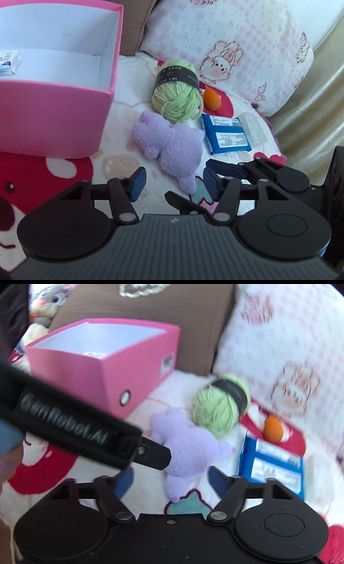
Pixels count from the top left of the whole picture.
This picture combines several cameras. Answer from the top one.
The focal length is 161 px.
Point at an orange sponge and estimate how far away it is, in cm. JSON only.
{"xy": [212, 99], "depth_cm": 33.4}
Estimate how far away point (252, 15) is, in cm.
27.6
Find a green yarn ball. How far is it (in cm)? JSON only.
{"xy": [177, 94], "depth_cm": 22.3}
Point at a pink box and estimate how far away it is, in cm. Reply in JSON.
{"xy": [53, 120], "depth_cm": 9.0}
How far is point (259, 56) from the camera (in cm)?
37.4
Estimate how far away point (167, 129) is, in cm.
20.6
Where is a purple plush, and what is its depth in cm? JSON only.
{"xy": [172, 142], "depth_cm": 19.9}
